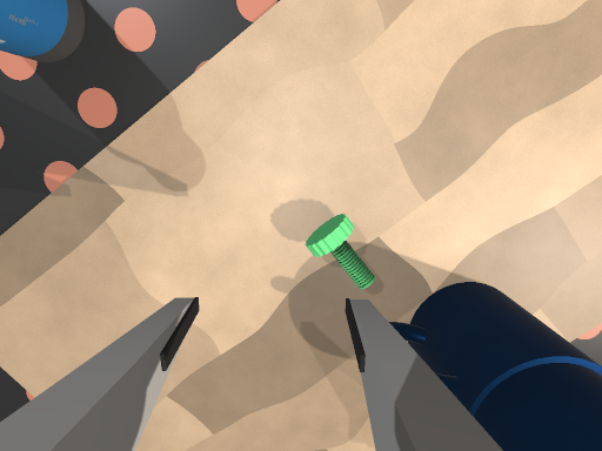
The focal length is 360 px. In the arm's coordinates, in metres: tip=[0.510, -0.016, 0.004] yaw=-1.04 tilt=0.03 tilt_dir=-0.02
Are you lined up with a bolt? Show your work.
Bolt: at (343, 254)
Spot straight below the gripper: (280, 241)
Offset right in the image ~ 0.037 m
Offset up in the image ~ -0.002 m
Image right, in the arm's axes = (cos(yaw), sin(yaw)) = (cos(-1.04), sin(-1.04)) = (0.506, -0.862)
Image up, in the arm's axes = (-sin(yaw), cos(yaw)) = (0.862, 0.506)
Move = offset right * image right + offset up * image up = 0.037 * (0.506, -0.862) + (-0.002) * (0.862, 0.506) = (0.017, -0.033) m
New position = tip + move = (0.510, -0.016) + (0.017, -0.033) = (0.527, -0.049) m
Length of the move = sqrt(0.017**2 + (-0.033)**2) = 0.037 m
Lined up (within 0.02 m)? 0.037 >= 0.02, so no
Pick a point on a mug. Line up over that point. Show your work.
Mug: at (497, 348)
Spot straight below the gripper: (280, 241)
Offset right in the image ~ 0.103 m
Offset up in the image ~ -0.032 m
Image right, in the arm's axes = (cos(yaw), sin(yaw)) = (cos(-1.04), sin(-1.04)) = (0.506, -0.862)
Image up, in the arm's axes = (-sin(yaw), cos(yaw)) = (0.862, 0.506)
Move = offset right * image right + offset up * image up = 0.103 * (0.506, -0.862) + (-0.032) * (0.862, 0.506) = (0.025, -0.105) m
New position = tip + move = (0.510, -0.016) + (0.025, -0.105) = (0.535, -0.121) m
Length of the move = sqrt(0.025**2 + (-0.105)**2) = 0.108 m
Already lined up (within 0.02 m)? 0.108 >= 0.02, so no
